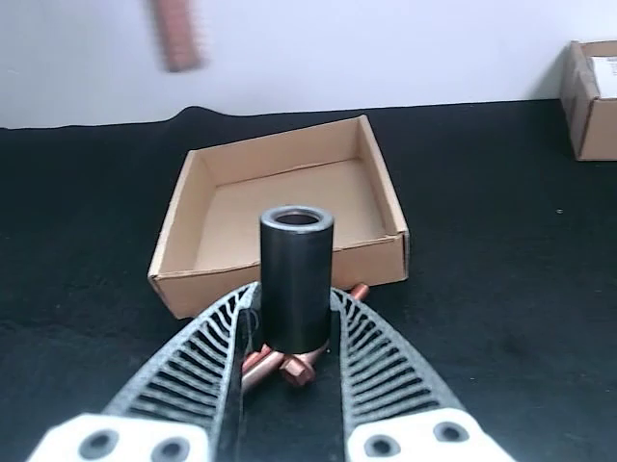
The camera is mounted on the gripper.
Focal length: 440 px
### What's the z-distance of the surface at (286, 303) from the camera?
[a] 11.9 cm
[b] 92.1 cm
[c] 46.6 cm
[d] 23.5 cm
[a] 11.9 cm

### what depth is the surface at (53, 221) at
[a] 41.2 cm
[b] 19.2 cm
[a] 41.2 cm

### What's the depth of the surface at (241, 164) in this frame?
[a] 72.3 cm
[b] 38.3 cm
[b] 38.3 cm

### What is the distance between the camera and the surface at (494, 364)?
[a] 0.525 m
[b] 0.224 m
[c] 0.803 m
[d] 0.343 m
[b] 0.224 m

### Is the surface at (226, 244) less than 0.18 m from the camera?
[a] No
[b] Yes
[a] No

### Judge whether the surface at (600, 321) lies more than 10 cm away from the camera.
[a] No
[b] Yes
[b] Yes

